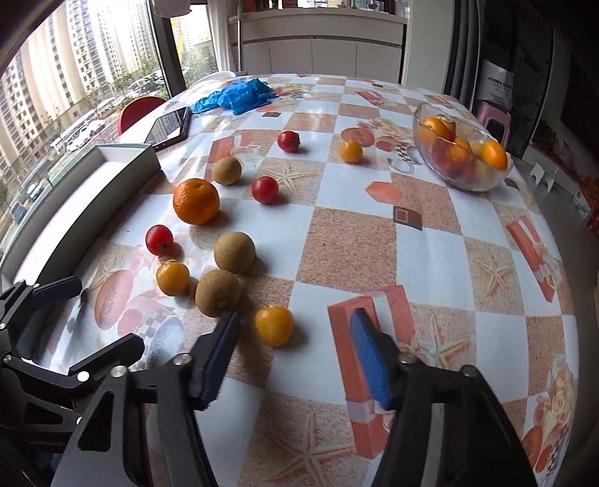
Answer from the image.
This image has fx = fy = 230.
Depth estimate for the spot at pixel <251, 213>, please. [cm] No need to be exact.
It's roughly 18 centimetres from the lens.

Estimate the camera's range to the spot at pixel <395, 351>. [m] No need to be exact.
Approximately 0.08 metres.

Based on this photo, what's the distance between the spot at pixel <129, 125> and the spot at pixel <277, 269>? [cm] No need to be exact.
Straight line: 103 centimetres.

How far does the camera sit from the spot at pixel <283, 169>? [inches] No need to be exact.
Somewhere near 8 inches.

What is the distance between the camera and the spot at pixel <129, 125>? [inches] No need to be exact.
I'd say 26 inches.

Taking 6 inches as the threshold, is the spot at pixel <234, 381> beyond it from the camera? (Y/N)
N

